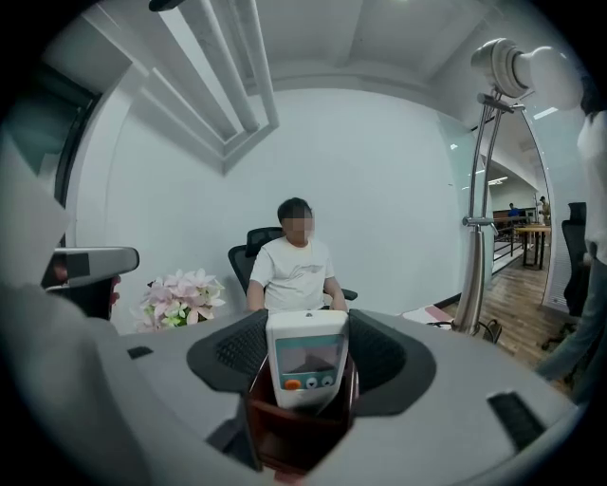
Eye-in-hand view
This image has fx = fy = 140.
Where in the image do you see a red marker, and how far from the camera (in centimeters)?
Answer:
I can't see the red marker here.
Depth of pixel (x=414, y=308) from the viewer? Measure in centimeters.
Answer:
116.9 cm
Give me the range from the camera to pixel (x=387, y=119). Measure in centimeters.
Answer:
107.8 cm
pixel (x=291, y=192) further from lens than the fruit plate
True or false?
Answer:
I'd need a view that shows the fruit plate, and this one doesn't.
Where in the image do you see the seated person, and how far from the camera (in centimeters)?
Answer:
(x=296, y=266), 78.8 cm
